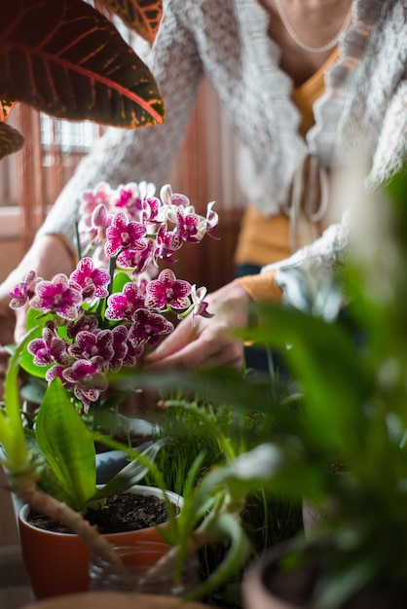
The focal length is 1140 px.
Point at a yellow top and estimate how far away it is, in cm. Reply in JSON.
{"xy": [276, 229], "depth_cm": 177.3}
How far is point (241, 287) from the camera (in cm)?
124.2
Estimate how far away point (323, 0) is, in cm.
150.2
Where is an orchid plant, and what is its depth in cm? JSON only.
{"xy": [112, 289], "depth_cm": 112.0}
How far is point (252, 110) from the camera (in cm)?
160.6
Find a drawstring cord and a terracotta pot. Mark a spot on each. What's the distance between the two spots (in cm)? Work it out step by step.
Drawstring cord: pixel (307, 201), depth ≈ 168.0 cm
Terracotta pot: pixel (71, 552), depth ≈ 95.7 cm
Offset in the image plane ≈ 44.7 cm
Depth offset = 168.0 - 95.7 = 72.3 cm
Straight-line distance = sqrt(offset in the image plane^2 + depth offset^2) = sqrt(44.7^2 + 72.3^2) = 85.0 cm
